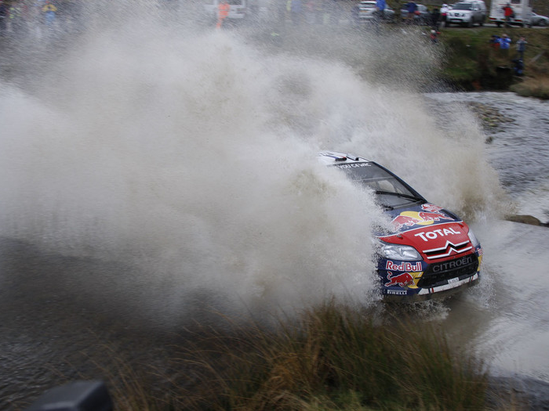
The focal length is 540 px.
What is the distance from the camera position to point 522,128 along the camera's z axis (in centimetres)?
1818

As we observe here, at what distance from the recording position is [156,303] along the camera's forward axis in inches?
227

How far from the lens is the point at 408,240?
5.70 m

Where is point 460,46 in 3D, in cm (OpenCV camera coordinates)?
(918, -784, 2676)

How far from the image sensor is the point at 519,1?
122 ft

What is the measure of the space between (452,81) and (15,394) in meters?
23.8

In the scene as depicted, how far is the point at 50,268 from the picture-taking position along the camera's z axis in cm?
669

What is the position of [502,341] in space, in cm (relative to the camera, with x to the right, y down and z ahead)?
(221, 132, 525)

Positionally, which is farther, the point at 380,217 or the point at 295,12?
the point at 295,12

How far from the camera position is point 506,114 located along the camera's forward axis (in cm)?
1976

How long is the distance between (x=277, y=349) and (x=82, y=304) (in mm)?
2712

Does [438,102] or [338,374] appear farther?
[438,102]

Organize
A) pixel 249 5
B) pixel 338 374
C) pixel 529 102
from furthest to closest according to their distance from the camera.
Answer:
pixel 529 102 > pixel 249 5 > pixel 338 374

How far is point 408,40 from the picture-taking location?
2236 centimetres

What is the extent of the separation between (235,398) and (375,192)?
12.4ft

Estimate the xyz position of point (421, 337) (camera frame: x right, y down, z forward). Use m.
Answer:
(1.04, 0.93, 3.85)

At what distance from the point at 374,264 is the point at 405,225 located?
0.71m

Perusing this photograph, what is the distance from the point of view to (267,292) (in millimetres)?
5696

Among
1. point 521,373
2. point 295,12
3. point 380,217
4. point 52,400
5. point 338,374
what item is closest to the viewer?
point 52,400

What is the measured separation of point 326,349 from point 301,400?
590 millimetres

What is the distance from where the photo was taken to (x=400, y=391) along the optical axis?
3.56 m

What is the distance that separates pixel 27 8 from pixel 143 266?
36.8 feet

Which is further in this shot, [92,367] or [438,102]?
[438,102]
